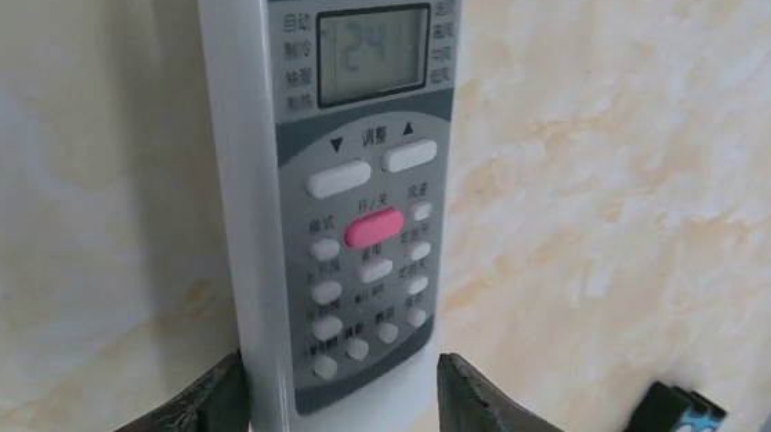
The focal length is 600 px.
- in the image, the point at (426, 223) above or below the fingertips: above
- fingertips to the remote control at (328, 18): 3 inches
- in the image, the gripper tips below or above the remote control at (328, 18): below
